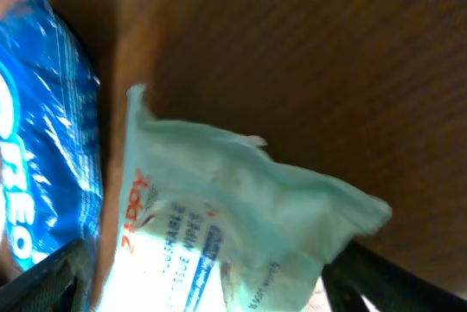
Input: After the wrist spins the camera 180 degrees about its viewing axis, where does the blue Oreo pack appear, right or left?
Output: right
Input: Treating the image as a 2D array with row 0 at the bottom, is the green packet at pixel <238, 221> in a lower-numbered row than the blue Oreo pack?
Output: yes
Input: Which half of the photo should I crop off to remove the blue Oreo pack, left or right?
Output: left
